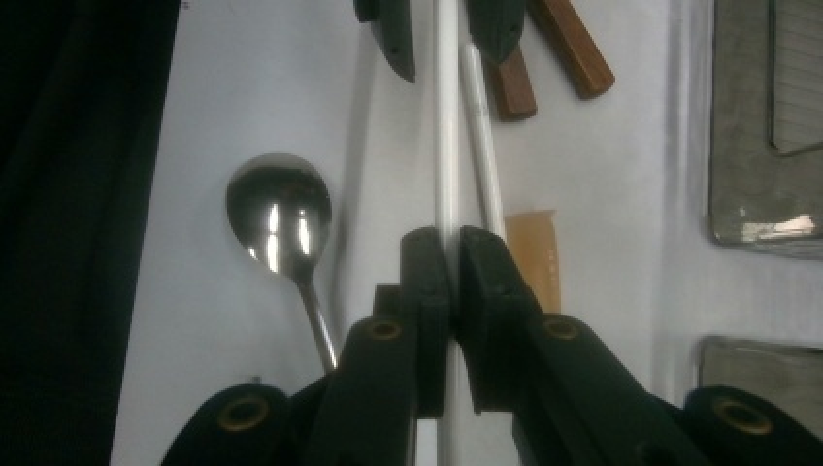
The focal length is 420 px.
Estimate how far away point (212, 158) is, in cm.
16.2
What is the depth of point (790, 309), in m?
0.212
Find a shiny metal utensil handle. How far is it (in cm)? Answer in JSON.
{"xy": [307, 288], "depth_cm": 14.9}
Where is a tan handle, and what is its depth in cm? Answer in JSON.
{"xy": [598, 74], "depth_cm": 19.0}
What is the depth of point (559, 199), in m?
0.191
